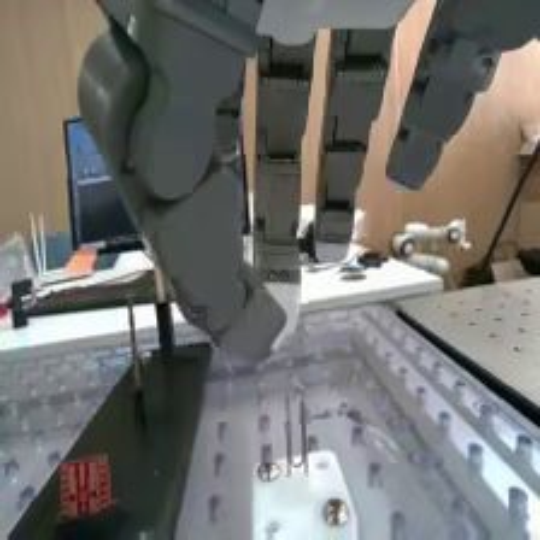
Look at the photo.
From where the picture was taken, the white plate @ (302,500) is about 13.5 cm away.
Given the slim post @ (165,317) and pixel (112,505), the farther one from the lens is the slim post @ (165,317).
Pixel (15,261) appears at a camera distance of 100.4 cm.
In this image, the depth of pixel (18,403) is roughly 25.7 cm.
